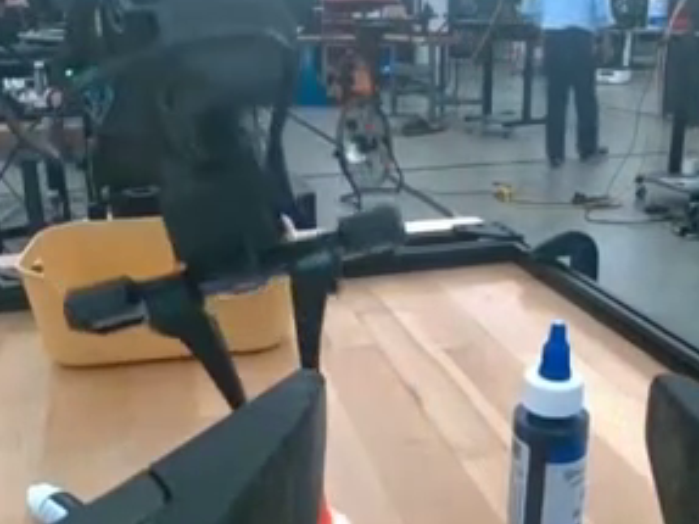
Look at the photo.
Prompt: Give me the range from the camera to the spot at pixel (59, 264). (in centimetres)
Response: Approx. 66.7 cm

Prompt: So how far away from us is the spot at pixel (622, 422) in this picture? (in centimetres)
Response: Approx. 48.9 cm

Prompt: Farther one, the spot at pixel (356, 154) or the spot at pixel (420, 322)?
Response: The spot at pixel (356, 154)

Prompt: Which is further off, the spot at pixel (449, 47) or the spot at pixel (425, 408)?
Response: The spot at pixel (449, 47)

Prompt: depth from camera for the spot at pixel (434, 330)
(in centimetres)
Response: Approx. 65.6 cm

Prompt: how far is it the spot at pixel (59, 264) to the spot at pixel (425, 408)
(in centimetres)
Response: Approx. 33.6 cm

Prompt: If you measured straight from the spot at pixel (449, 47) to the spot at pixel (434, 330) with a ruler, what would you get? (in centimetres)
Response: Approx. 458.4 cm

